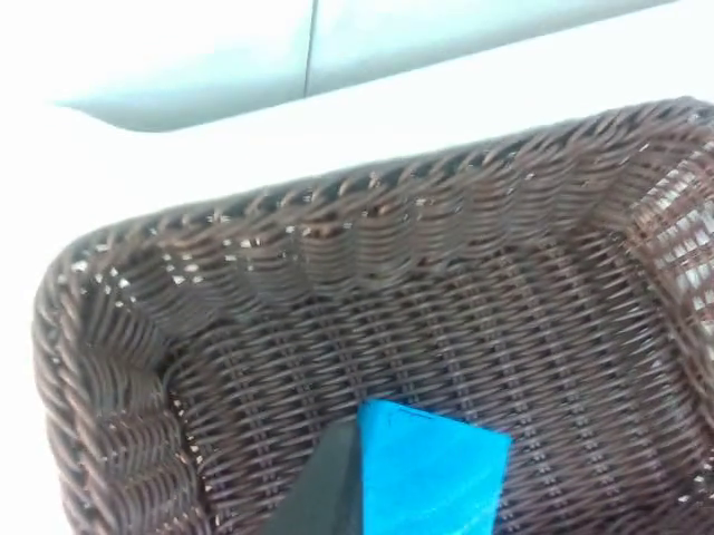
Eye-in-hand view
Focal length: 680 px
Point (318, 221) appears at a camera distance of 25.8 centimeters.
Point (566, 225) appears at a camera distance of 32.2 centimeters.
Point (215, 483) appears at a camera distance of 27.8 centimeters.
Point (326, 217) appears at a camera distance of 25.8 centimeters.
